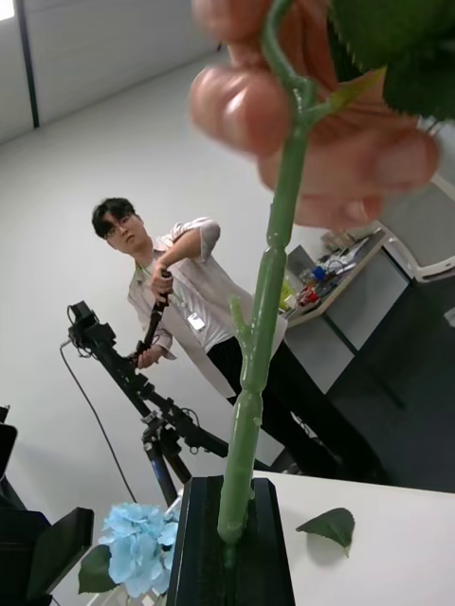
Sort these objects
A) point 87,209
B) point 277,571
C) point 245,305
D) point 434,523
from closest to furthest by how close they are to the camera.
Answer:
point 277,571 < point 434,523 < point 245,305 < point 87,209

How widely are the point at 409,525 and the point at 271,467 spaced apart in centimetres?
210.3

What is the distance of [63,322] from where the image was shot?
2.176 meters

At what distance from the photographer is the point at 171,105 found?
9.400 feet

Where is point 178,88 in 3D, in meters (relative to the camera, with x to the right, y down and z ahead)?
(-0.351, -1.720, 2.940)

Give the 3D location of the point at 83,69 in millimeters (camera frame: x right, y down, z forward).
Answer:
(-902, -1528, 2393)

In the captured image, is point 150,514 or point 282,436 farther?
point 282,436

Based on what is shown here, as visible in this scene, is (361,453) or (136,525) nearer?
(136,525)

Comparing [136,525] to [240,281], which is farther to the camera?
[240,281]

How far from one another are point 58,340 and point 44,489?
788 mm

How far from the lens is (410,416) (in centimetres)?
185.5

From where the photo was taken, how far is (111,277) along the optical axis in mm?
2335

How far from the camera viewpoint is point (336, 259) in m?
2.557

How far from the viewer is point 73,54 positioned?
88.46 inches

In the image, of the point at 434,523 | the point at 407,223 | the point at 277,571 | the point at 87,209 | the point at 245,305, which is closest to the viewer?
the point at 277,571

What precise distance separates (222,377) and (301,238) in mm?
1697

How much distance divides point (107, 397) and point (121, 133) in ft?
6.018

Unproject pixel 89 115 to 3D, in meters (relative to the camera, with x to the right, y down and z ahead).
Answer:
(-0.948, -1.343, 2.628)

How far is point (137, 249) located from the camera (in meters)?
1.471

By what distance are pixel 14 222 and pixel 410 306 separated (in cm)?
288.6

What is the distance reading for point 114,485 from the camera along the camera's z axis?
203.3 cm

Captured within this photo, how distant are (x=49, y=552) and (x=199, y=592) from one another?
0.189 metres

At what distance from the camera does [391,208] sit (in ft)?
6.529
